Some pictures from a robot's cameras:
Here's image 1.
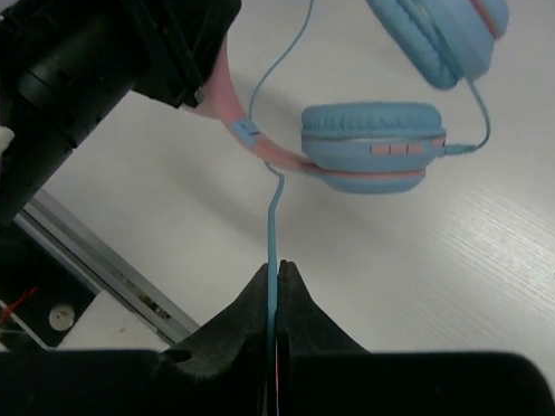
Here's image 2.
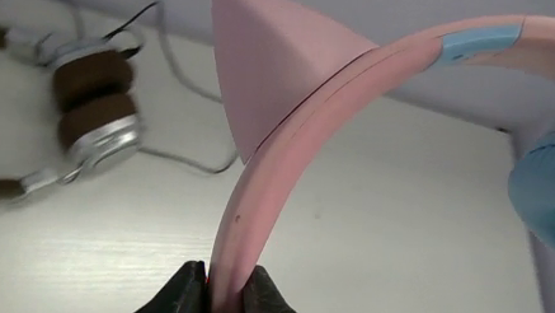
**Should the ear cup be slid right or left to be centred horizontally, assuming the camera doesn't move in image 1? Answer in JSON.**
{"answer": "left"}

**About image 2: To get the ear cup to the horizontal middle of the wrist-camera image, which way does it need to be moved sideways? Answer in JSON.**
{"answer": "right"}

